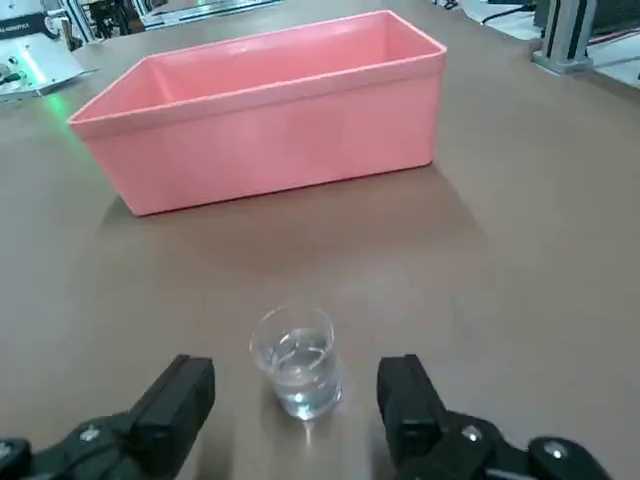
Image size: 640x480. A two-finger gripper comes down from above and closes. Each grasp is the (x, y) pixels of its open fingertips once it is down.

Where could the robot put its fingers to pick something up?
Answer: [[236, 366], [355, 356]]

